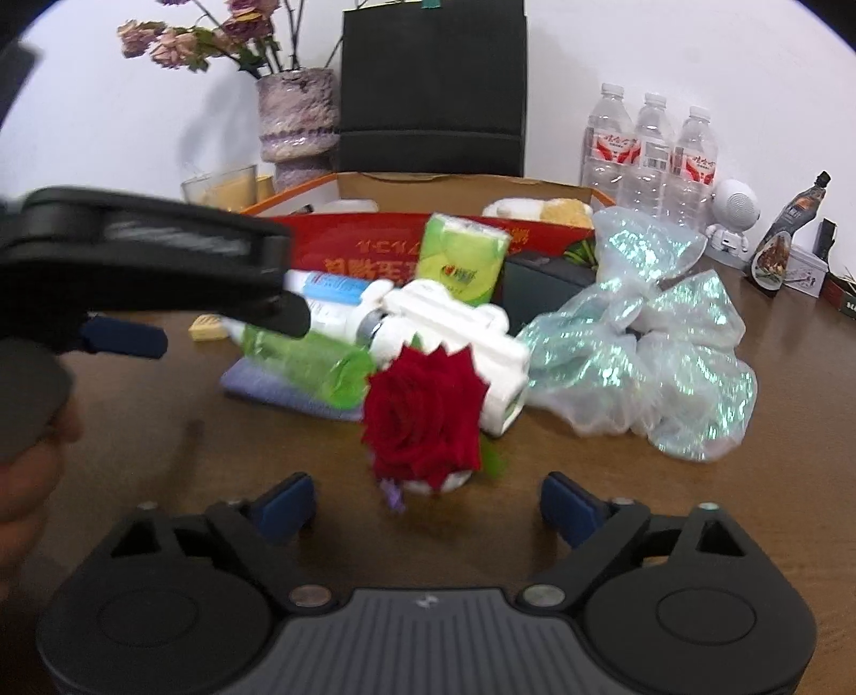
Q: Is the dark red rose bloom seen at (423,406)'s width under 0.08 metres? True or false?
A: true
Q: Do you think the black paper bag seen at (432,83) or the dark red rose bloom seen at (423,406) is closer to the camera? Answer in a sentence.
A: Of the black paper bag seen at (432,83) and the dark red rose bloom seen at (423,406), nearest the camera position is the dark red rose bloom.
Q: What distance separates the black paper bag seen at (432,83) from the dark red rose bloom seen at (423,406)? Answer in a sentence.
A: The 3D distance between the black paper bag seen at (432,83) and the dark red rose bloom seen at (423,406) comes to 47.4 centimetres.
